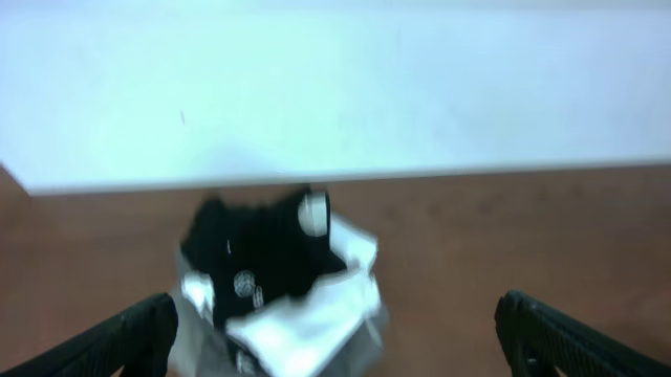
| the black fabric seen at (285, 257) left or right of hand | left |
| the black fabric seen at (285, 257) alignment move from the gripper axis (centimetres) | left by 6.4, down by 18.8 |
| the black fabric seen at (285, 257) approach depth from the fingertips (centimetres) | 26.9 |
